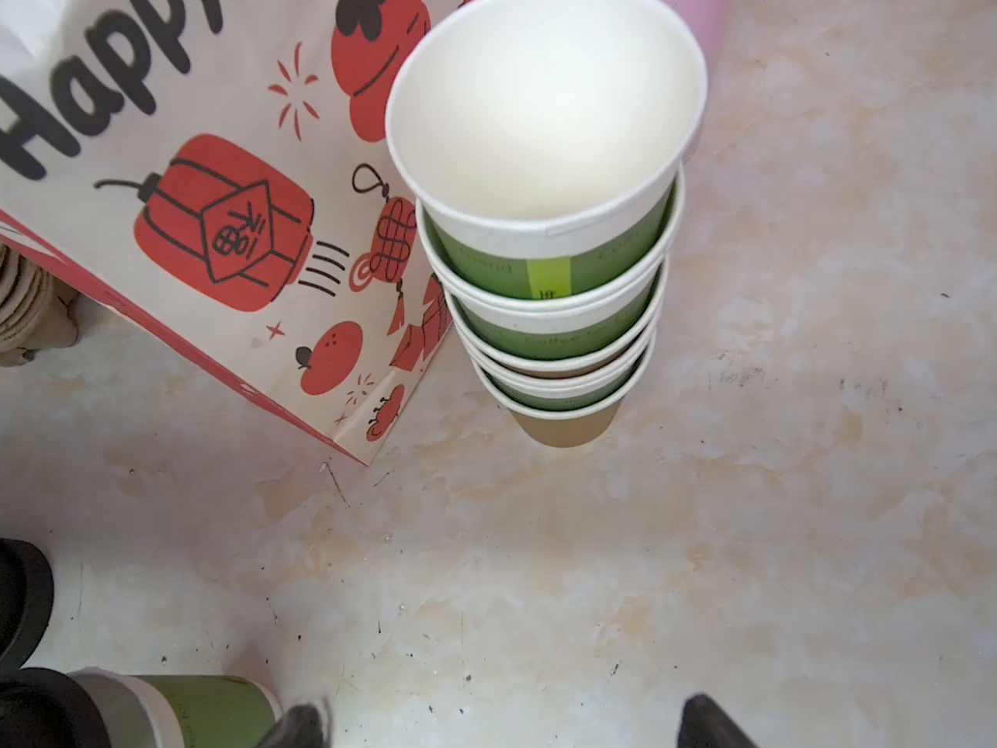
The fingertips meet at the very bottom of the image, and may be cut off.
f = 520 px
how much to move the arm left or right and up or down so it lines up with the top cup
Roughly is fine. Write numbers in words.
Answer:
right: twenty millimetres, up: one hundred three millimetres
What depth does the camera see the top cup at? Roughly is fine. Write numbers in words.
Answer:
one hundred eighty millimetres
